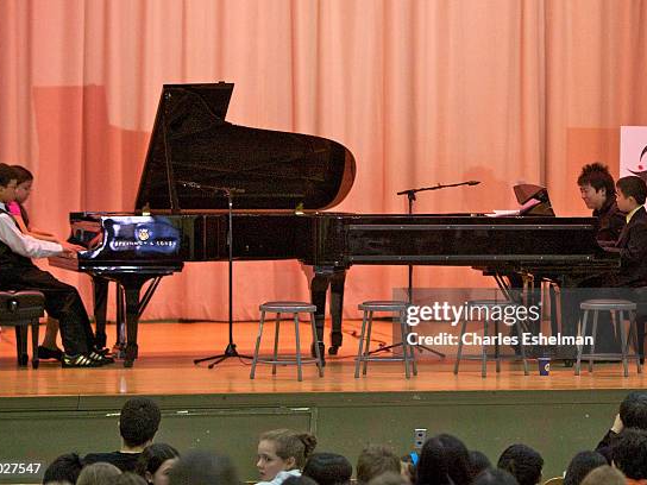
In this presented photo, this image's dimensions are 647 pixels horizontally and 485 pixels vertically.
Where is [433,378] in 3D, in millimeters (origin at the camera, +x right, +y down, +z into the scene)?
(681, 842, 12356)

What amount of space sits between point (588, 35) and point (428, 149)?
6.15ft

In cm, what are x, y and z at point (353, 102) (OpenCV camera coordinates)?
(27, -126, 1799)

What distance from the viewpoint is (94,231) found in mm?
13145

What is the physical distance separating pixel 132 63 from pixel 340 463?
10.9 m

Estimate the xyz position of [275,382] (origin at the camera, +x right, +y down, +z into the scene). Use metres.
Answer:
(-0.30, 0.86, 12.27)

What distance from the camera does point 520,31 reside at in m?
18.4

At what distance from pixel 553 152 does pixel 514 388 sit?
6832 mm

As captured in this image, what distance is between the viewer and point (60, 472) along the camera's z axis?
7216mm

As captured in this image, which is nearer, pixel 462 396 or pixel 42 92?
pixel 462 396

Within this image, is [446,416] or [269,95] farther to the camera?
[269,95]

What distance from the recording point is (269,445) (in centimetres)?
807

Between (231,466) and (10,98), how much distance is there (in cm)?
1275

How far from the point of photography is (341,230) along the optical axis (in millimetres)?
12945

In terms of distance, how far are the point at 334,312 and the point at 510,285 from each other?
1257 mm

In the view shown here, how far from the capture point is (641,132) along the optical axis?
16.6 meters

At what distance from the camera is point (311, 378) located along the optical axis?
12481 mm

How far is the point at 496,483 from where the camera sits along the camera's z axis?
578cm

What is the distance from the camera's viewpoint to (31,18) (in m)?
17.1

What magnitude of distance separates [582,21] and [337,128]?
8.30 feet
